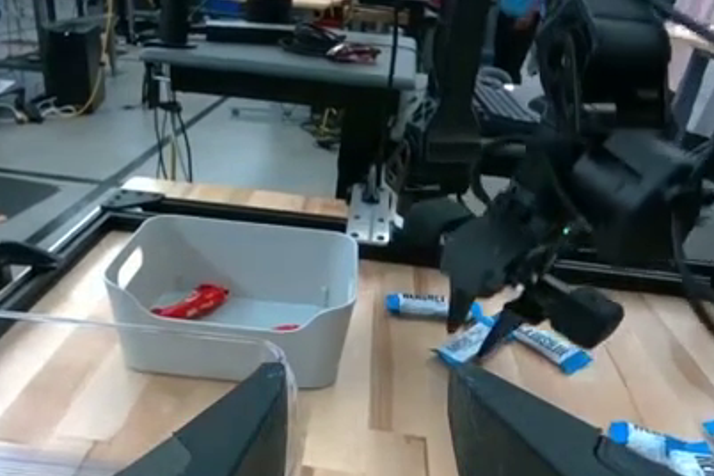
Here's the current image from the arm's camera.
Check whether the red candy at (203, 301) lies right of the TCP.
nope

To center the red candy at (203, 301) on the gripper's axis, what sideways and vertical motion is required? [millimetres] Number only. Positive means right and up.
-116, -137

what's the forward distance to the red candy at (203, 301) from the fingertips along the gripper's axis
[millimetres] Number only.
392

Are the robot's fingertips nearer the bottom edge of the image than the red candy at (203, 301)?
yep

